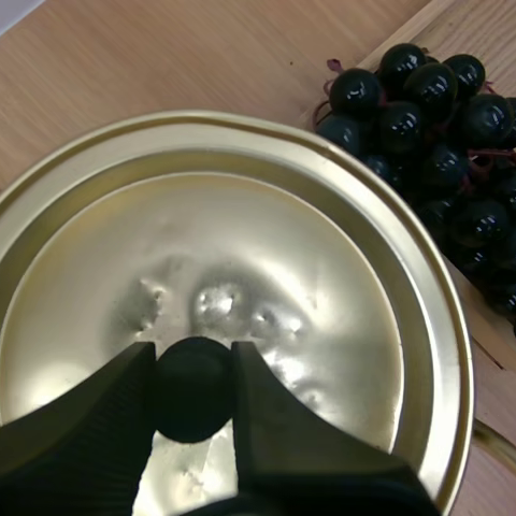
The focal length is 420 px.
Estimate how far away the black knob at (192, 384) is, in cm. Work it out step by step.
True size ~ 2.9 cm
Edge pixels: (192, 338), (192, 443)
Apparent size = 443 - 338 = 105 px
Distance = focal length * true size / apparent size = 420 * 2.9 / 105 = 11.6 cm
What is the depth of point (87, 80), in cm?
22.1
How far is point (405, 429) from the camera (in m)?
0.136
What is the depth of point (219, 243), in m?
0.138
